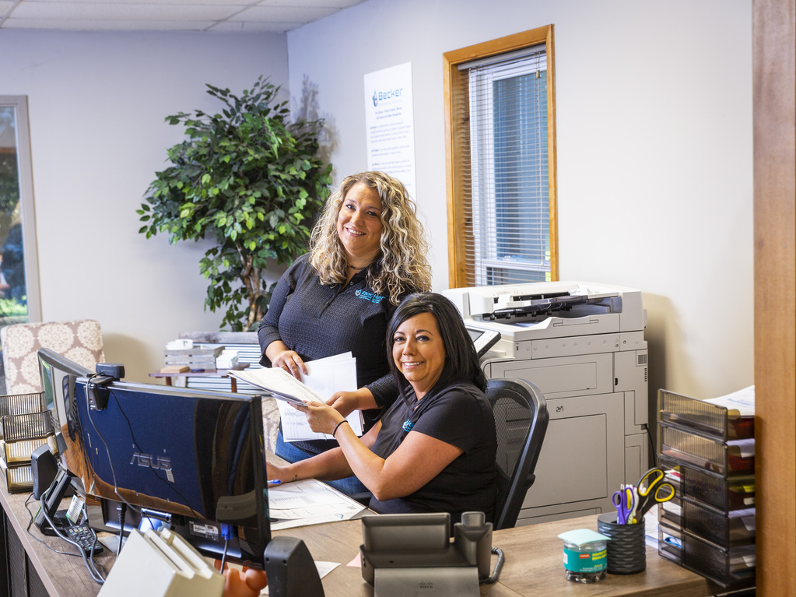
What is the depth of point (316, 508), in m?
1.99
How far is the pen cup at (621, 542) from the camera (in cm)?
157.2
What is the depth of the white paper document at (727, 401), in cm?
164.4
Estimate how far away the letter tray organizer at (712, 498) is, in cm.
155.4
